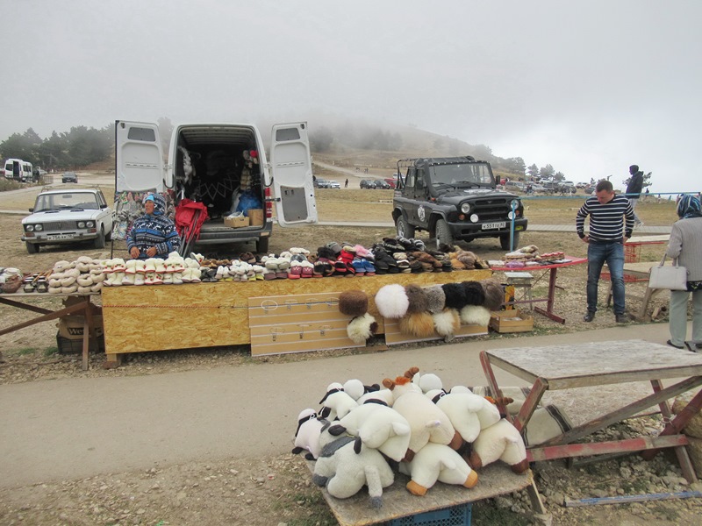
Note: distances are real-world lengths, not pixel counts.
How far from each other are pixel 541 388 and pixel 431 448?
70 centimetres

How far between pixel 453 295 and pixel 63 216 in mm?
11114

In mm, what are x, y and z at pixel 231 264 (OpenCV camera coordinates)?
(-1493, 16, 6180)

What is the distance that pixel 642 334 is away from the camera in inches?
248

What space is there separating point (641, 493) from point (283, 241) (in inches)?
475

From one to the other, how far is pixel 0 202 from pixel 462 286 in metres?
30.8

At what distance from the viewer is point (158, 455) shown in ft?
11.9

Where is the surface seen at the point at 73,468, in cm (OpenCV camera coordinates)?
(-195, 144, 348)

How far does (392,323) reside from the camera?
5961 millimetres

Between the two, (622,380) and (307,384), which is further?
(307,384)

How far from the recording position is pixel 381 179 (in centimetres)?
7062

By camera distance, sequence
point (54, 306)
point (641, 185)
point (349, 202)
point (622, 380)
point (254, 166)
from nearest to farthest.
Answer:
point (622, 380), point (54, 306), point (254, 166), point (641, 185), point (349, 202)

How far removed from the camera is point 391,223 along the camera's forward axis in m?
18.9

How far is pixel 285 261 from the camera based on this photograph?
598 centimetres

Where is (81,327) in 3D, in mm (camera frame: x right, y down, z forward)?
(-3097, 740, 5691)

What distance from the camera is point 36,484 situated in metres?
3.30

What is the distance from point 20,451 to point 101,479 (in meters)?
0.87

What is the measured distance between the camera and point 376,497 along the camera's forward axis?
243 cm

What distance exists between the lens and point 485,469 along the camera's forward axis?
2.83m

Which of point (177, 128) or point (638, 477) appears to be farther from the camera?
point (177, 128)

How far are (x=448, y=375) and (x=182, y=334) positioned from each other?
297 cm

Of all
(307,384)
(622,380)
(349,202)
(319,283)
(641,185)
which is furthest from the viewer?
(349,202)

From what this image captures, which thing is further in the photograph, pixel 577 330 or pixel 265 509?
pixel 577 330
